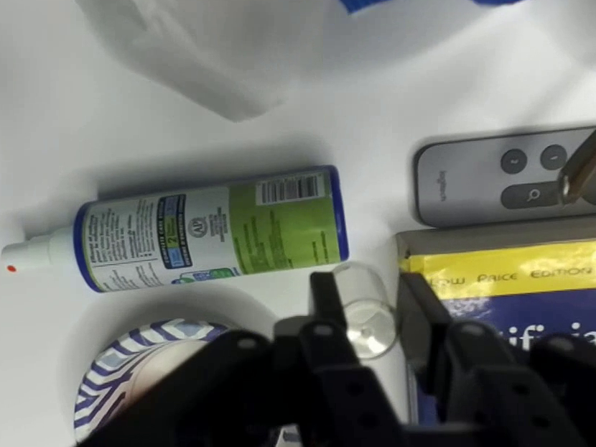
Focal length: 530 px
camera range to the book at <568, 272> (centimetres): 25.2
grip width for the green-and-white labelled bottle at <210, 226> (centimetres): 4.7
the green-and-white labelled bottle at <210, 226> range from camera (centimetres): 25.5
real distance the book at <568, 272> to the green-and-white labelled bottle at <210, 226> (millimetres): 173
